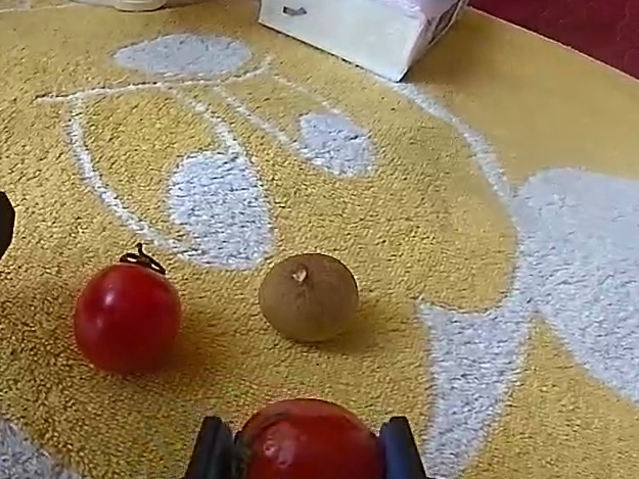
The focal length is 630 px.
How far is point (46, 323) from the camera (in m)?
0.172
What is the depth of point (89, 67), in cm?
26.1
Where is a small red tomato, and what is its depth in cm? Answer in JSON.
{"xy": [308, 467], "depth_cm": 10.5}
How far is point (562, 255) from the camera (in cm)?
23.6
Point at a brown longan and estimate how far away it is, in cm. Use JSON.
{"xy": [310, 298], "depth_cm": 17.4}
